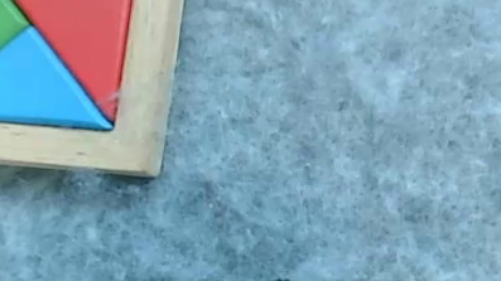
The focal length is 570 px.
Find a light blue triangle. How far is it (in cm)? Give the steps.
Position in the image: (22, 86)
Edge pixels: (18, 123), (25, 30)
Size in pixels = √((25 - 18)² + (123 - 30)²) = 93 px
Actual size ≈ 2.3 cm
Distance = focal length · actual size / size in pixels = 570 · 2.3 / 93 = 14.1 cm
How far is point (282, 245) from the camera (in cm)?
13.7
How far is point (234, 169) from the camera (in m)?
0.14
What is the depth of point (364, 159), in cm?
13.8
